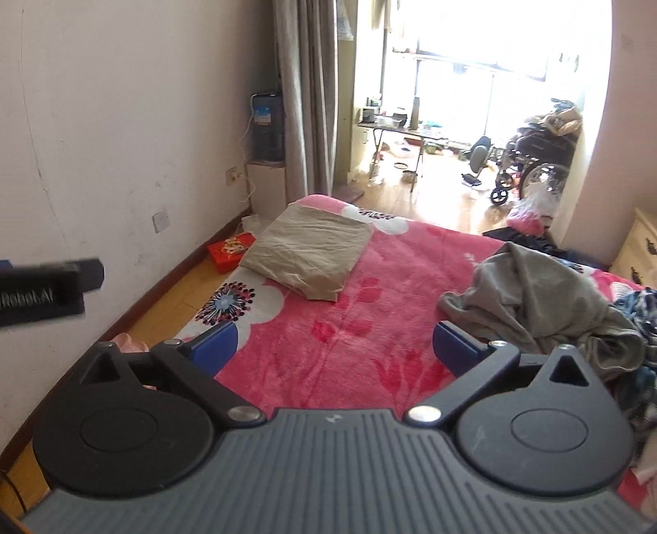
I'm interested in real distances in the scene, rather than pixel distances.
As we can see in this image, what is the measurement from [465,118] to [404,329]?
3048mm

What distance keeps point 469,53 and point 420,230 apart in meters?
2.958

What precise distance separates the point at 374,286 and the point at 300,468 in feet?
2.111

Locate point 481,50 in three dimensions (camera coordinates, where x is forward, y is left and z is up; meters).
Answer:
(2.347, -1.547, 2.366)

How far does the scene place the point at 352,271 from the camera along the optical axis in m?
0.725

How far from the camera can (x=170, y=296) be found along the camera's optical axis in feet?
4.522

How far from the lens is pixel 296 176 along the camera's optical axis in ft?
5.710

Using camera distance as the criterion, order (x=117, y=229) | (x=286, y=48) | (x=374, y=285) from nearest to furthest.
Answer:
(x=374, y=285), (x=117, y=229), (x=286, y=48)

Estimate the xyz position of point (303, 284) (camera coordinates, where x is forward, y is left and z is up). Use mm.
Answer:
(643, 69, -23)

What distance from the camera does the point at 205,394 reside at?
0.213 feet

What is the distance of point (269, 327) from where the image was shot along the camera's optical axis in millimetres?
573

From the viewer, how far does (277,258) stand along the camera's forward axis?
70.3 centimetres

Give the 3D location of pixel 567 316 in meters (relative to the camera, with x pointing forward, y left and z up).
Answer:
(0.469, -0.453, -0.085)

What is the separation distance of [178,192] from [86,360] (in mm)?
1415

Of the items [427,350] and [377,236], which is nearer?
[427,350]

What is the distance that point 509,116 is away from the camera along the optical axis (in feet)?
8.309

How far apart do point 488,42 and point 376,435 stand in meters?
3.692

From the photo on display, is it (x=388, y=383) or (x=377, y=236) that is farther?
(x=377, y=236)

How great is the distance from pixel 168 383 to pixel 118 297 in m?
1.302

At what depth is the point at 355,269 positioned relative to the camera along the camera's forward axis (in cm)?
73.0

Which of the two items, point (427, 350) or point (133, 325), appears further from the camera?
point (133, 325)

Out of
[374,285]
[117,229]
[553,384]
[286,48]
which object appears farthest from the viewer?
[286,48]

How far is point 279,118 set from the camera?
66.12 inches
